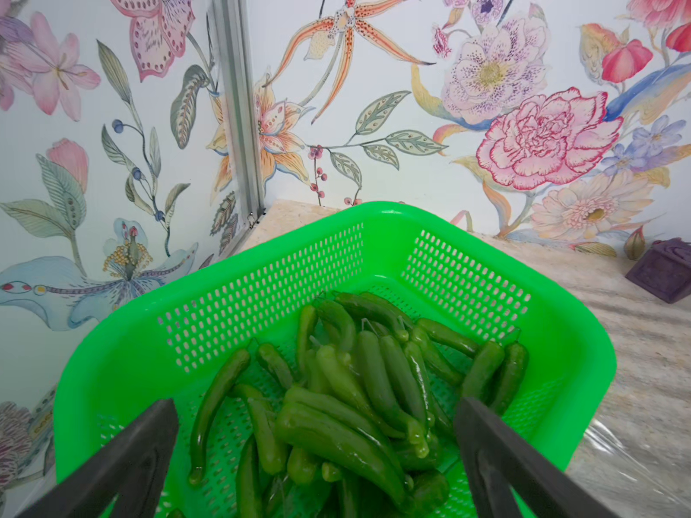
Q1. Length of the straight line joining the peppers at (373, 381) and the green basket at (379, 210)?
A1. 0.203m

Q2. depth from camera for the peppers at (373, 381)
A2. 0.226m

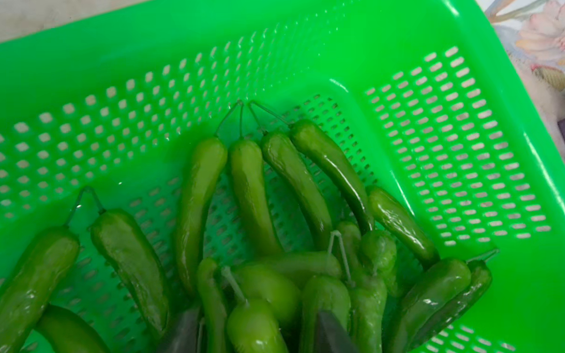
Q3. Length of the straight line joining the point at (142, 262) and the green basket at (250, 24)?
A3. 0.112m

Q4. depth from camera for the point at (142, 262)
A4. 0.145m

